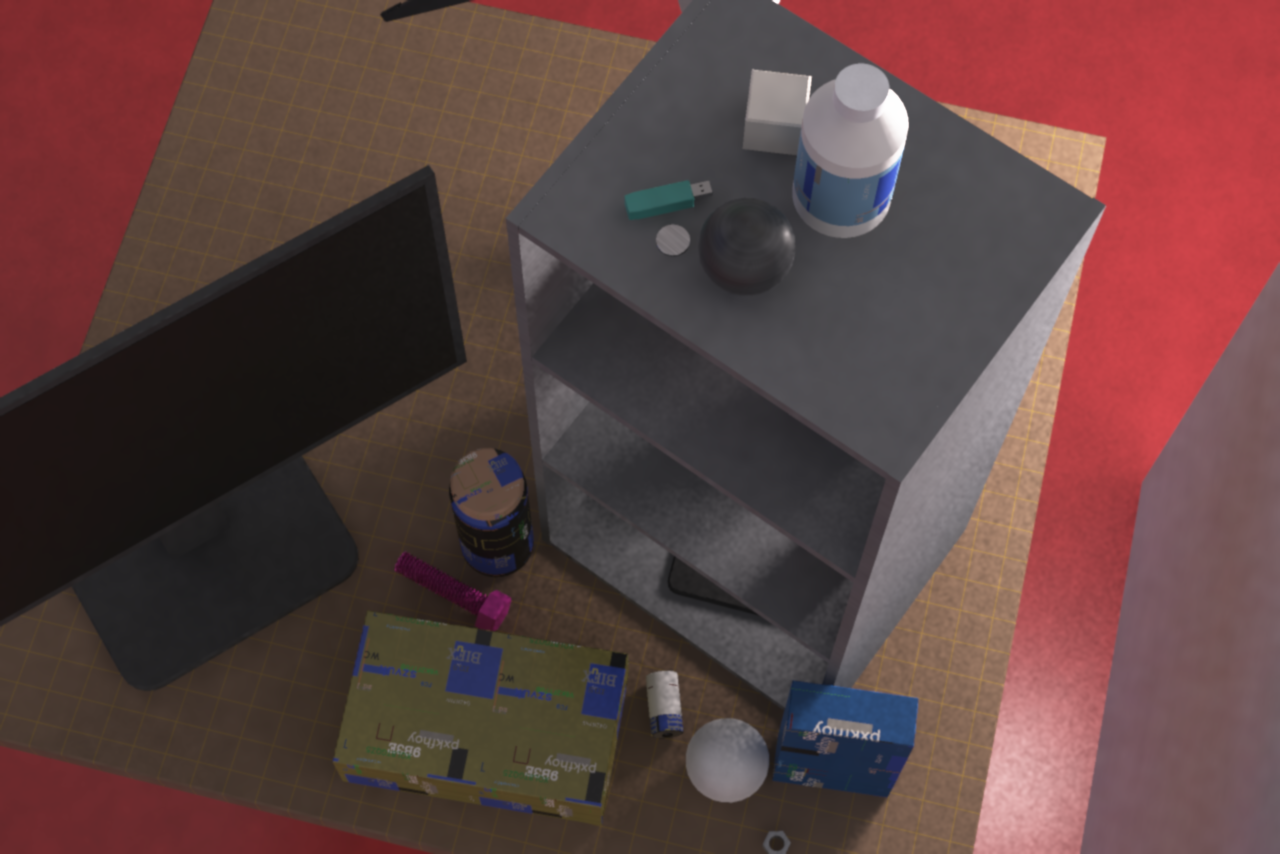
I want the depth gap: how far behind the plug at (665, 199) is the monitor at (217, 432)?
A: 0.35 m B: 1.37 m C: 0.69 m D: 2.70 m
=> A: 0.35 m
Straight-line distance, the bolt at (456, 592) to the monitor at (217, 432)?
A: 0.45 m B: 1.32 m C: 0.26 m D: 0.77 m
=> C: 0.26 m
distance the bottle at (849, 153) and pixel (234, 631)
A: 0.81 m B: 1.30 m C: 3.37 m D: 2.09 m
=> A: 0.81 m
